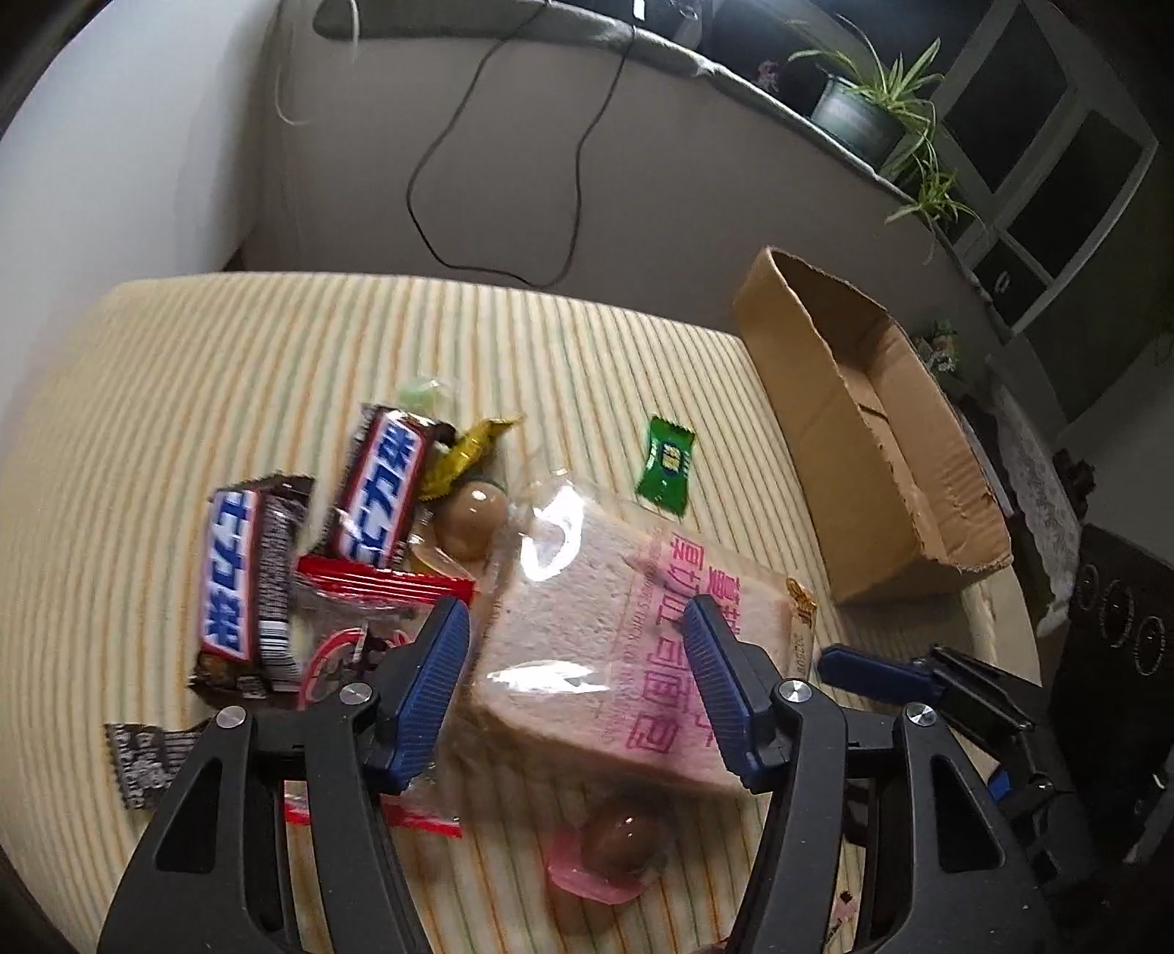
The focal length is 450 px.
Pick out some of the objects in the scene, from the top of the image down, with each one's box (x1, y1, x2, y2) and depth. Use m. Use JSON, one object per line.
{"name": "cardboard box", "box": [733, 249, 1011, 602], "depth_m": 0.171}
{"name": "black candy wrapper", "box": [315, 404, 454, 569], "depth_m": 0.129}
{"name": "green candy wrapper", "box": [636, 417, 695, 516], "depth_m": 0.201}
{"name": "yellow candy wrapper", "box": [418, 418, 521, 502], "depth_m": 0.152}
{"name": "black candy wrapper", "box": [189, 474, 314, 704], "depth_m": 0.111}
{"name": "packaged sliced bread", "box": [467, 475, 814, 794], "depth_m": 0.109}
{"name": "brown round candy", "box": [434, 481, 508, 562], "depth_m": 0.149}
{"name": "red clear snack packet", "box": [285, 555, 474, 837], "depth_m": 0.107}
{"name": "red clear snack packet", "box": [547, 790, 673, 906], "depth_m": 0.103}
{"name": "brown round candy", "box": [581, 798, 667, 878], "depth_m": 0.105}

